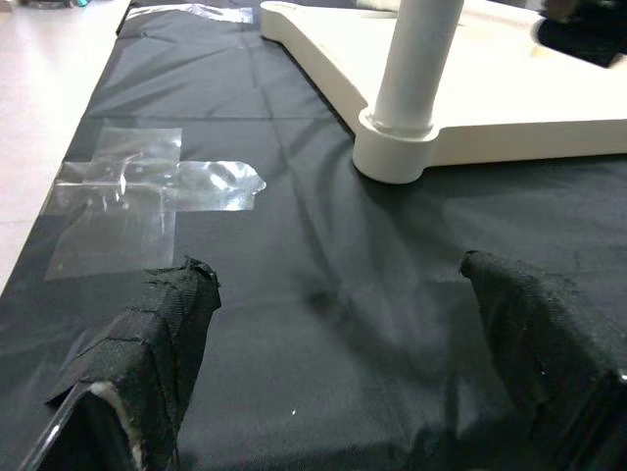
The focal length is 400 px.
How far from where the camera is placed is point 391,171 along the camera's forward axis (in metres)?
0.275

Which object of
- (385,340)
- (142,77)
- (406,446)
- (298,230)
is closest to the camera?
(406,446)

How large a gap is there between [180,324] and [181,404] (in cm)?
1.7

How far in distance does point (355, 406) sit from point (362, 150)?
0.180 metres

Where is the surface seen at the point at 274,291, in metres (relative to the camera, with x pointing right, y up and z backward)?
(-0.020, -0.027, -0.190)

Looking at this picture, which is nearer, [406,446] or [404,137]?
[406,446]

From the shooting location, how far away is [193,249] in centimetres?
20.7

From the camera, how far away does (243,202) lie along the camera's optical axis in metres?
0.243

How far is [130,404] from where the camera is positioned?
0.201ft

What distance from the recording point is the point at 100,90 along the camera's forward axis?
339 millimetres

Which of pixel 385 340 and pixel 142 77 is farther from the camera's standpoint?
pixel 142 77

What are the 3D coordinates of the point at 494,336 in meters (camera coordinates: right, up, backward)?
(0.041, -0.023, -0.090)

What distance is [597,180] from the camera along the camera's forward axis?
0.317 metres

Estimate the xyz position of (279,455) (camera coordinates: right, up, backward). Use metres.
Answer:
(-0.013, -0.077, -0.138)

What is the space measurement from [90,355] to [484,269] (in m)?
0.084

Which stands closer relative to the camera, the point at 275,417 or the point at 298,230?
the point at 275,417

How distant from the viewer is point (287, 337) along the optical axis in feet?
0.563

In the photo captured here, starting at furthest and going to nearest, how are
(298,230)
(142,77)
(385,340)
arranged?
(142,77)
(298,230)
(385,340)

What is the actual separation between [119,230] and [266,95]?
0.216 m

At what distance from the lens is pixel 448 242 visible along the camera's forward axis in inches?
9.26

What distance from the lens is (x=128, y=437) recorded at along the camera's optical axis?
0.202 ft

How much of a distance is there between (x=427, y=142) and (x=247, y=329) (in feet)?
0.564

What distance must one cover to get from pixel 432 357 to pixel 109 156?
235mm
